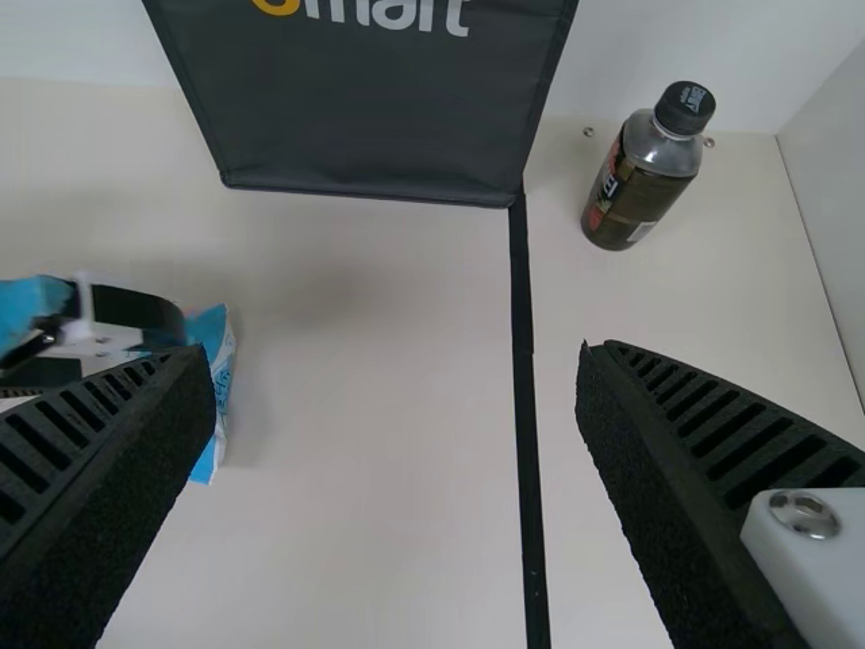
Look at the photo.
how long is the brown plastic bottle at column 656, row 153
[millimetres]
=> 165 millimetres
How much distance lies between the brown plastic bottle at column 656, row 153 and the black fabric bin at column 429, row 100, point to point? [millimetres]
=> 188 millimetres
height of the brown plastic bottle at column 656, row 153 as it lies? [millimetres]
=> 162 millimetres
